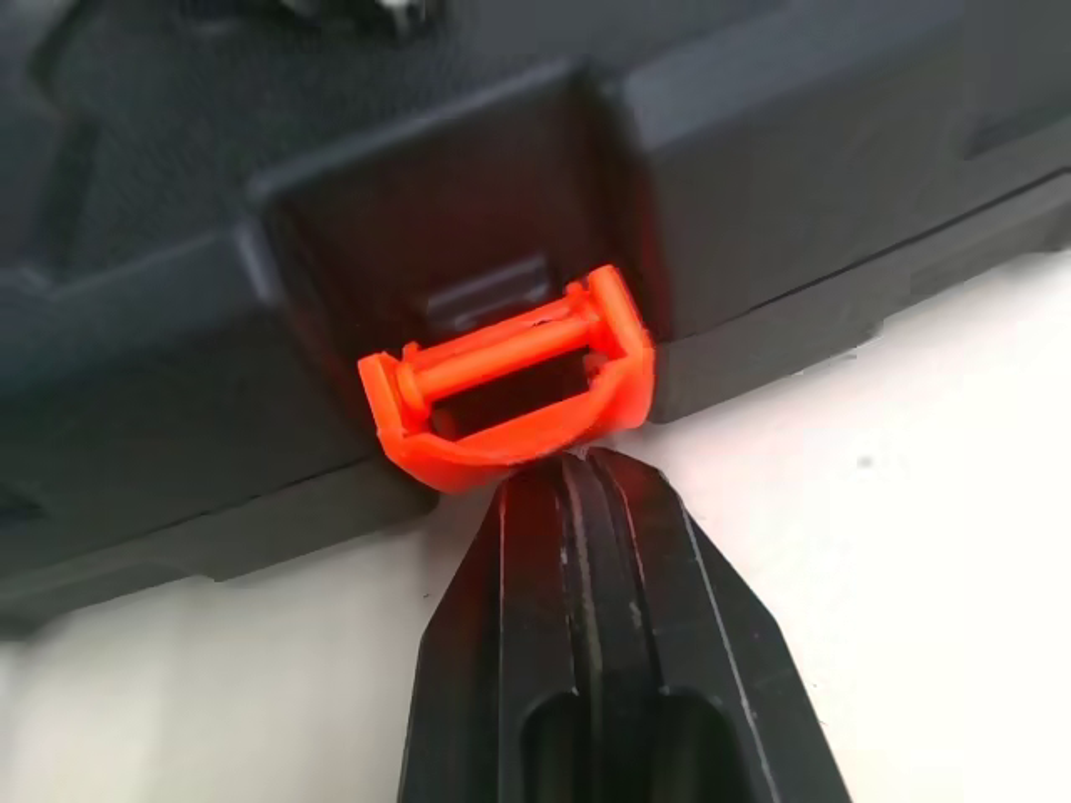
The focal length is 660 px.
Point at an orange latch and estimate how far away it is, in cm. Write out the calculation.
Location: (596, 318)
Opposite edges: (381, 437), (646, 336)
Span in pixels = √((646 − 381)² + (437 − 336)²) = 284 px
Physical span ≈ 2.9 cm
Distance = focal length × physical span / span in pixels = 660 × 2.9 / 284 = 6.7 cm
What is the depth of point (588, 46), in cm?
6.4
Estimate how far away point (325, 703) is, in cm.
9.9
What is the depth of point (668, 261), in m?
0.073
